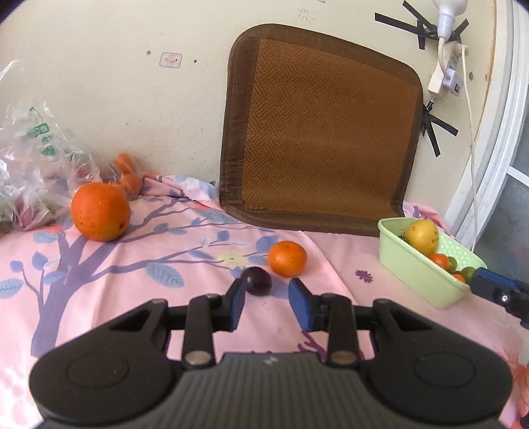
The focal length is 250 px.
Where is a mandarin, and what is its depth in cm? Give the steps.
Position in the image: (287, 258)
Edge pixels: (268, 252), (306, 265)
Size in pixels = sqrt((306 - 268)^2 + (265 - 252)^2) = 40 px
Actual size: about 4.2 cm
Depth = focal length * actual size / size in pixels = 250 * 4.2 / 40 = 26.2 cm
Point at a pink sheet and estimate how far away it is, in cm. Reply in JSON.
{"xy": [132, 297], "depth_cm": 17.9}
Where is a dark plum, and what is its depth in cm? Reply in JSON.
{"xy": [256, 280], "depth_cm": 21.3}
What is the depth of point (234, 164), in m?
0.400
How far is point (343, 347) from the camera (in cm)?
6.3
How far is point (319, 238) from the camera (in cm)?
35.7
